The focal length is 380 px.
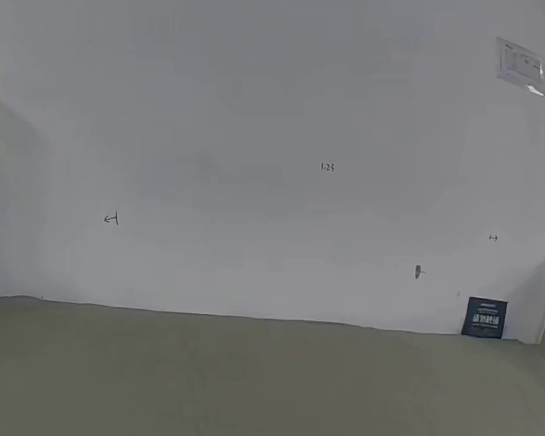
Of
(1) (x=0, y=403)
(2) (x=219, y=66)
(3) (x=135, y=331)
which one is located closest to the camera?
(1) (x=0, y=403)

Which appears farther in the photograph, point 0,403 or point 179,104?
point 179,104

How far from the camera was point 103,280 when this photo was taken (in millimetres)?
1129

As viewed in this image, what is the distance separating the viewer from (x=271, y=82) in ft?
3.66

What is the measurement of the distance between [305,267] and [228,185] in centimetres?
33.7

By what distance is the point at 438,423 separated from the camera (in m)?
0.58

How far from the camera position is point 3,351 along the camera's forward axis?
0.67 meters

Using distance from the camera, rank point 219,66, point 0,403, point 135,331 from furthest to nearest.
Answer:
point 219,66
point 135,331
point 0,403

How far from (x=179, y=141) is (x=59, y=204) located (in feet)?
1.42

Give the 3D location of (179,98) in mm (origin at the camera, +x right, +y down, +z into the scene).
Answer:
(-263, -367, 1107)

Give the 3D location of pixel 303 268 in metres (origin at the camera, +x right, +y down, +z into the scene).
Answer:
(0.094, 0.152, 1.155)

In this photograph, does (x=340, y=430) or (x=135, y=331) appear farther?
(x=135, y=331)

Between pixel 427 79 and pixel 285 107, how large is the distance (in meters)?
0.46

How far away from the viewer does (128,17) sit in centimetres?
107.8

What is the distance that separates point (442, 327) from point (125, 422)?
1079mm

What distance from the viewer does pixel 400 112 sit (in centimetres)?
114.1

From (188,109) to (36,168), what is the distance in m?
0.52

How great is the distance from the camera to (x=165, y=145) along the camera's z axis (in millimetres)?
1115

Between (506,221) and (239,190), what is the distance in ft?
2.95

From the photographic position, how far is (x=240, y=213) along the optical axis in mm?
1138

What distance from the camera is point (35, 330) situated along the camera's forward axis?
80.5cm

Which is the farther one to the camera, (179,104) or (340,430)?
(179,104)

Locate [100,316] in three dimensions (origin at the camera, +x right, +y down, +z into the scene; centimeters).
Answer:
(-48.2, 25.8, 96.9)
